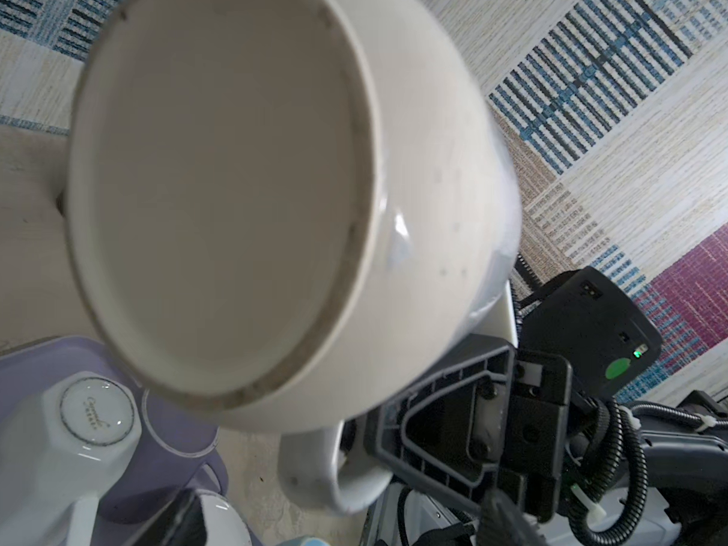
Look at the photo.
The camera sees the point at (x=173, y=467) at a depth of 12.0 inches.
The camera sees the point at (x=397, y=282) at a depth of 2.1 inches.
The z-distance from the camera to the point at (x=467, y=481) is 6.3 inches.
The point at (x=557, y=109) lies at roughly 24.6 inches from the camera.
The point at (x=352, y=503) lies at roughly 4.4 inches from the camera.
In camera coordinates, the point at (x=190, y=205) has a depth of 2.4 inches.
